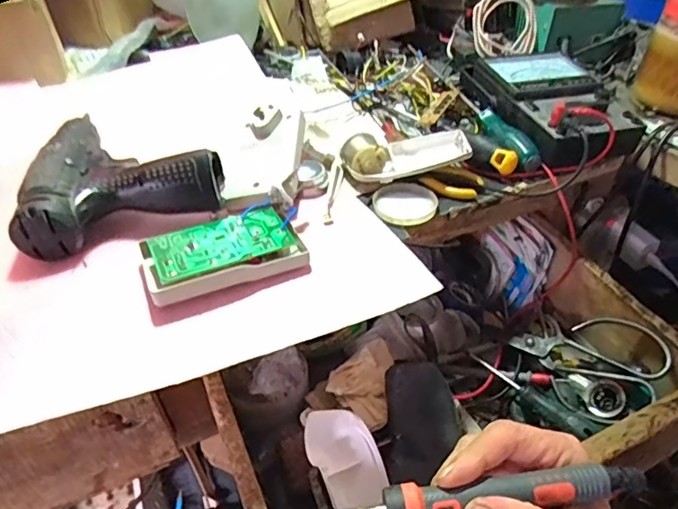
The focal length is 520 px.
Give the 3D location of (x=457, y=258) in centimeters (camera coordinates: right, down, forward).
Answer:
(13.2, 0.4, 56.8)

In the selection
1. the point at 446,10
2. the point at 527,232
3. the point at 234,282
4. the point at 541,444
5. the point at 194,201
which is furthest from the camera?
the point at 446,10

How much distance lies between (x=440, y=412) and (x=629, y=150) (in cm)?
35.2

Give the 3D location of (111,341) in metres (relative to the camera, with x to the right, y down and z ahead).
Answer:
(-0.148, 0.057, 0.346)

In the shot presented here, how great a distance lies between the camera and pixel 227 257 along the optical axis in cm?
37.4

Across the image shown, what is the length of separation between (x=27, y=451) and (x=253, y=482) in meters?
0.186

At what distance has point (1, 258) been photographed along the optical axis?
0.408 m

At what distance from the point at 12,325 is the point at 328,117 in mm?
359

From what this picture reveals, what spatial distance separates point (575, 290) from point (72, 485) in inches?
20.16

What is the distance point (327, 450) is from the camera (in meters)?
0.405

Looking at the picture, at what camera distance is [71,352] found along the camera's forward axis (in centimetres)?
33.8

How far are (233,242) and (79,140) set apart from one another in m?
0.192

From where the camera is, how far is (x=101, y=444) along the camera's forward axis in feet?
1.442

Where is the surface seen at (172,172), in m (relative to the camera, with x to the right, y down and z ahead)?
(-0.127, -0.063, 0.410)

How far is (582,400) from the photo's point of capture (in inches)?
18.96

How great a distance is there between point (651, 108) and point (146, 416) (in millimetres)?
600

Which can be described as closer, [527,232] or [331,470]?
[331,470]

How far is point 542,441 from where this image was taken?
282mm

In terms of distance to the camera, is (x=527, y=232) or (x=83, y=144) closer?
(x=83, y=144)

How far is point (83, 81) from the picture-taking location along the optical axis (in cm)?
57.7

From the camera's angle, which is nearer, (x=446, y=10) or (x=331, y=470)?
(x=331, y=470)

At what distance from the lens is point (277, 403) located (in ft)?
1.546

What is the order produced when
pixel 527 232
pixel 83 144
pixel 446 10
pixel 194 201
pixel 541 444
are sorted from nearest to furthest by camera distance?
pixel 541 444 < pixel 194 201 < pixel 83 144 < pixel 527 232 < pixel 446 10
